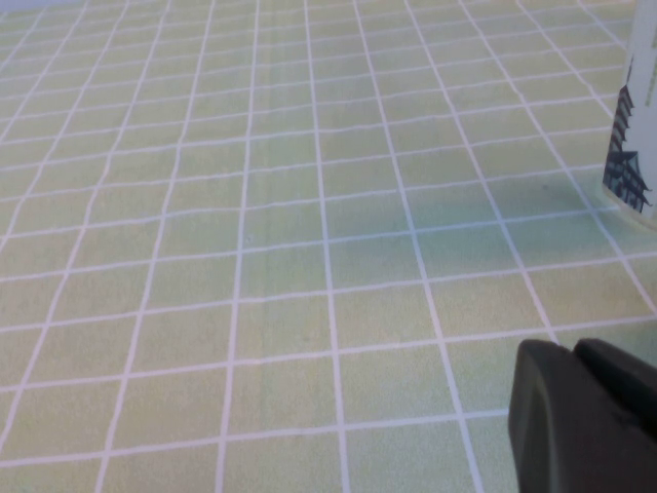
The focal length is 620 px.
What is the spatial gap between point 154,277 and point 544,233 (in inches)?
7.94

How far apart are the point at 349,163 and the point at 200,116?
13.1 cm

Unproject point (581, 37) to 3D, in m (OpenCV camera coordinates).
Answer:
(0.197, -0.167, 0.479)

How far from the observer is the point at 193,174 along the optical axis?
39.3 cm

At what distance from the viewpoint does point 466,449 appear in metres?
0.233

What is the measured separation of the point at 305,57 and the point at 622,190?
0.281 metres

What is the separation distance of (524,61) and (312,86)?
0.513 feet

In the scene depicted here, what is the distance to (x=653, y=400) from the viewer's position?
0.292 ft

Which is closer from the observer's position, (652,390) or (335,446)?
(652,390)

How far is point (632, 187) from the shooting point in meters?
0.311

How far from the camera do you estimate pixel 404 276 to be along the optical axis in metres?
0.304

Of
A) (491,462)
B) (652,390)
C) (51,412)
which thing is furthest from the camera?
(51,412)

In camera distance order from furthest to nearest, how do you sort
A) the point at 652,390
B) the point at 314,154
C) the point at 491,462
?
the point at 314,154
the point at 491,462
the point at 652,390

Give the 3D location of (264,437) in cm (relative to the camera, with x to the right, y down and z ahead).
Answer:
(-2.4, 7.2, 24.6)

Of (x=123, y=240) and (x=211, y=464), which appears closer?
(x=211, y=464)

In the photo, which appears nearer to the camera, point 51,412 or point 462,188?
point 51,412

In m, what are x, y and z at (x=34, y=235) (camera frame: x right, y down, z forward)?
(-0.168, -0.011, 0.362)

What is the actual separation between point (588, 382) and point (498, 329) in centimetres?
18.2

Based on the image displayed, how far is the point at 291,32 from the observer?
54.5 cm

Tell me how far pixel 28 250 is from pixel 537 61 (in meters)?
0.366

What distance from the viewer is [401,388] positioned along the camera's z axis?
0.256 metres

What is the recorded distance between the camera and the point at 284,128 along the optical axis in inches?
16.66

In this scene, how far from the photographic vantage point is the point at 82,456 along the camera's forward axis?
0.248 meters
